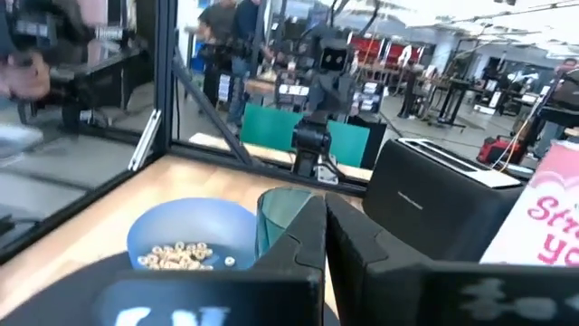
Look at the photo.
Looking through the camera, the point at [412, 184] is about 52 centimetres away.
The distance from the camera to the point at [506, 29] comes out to 458 centimetres.
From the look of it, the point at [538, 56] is 447 centimetres from the camera.
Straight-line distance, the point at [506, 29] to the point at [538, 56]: 64 centimetres.
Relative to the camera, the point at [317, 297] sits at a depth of 4 centimetres.
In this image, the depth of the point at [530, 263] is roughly 28 centimetres.
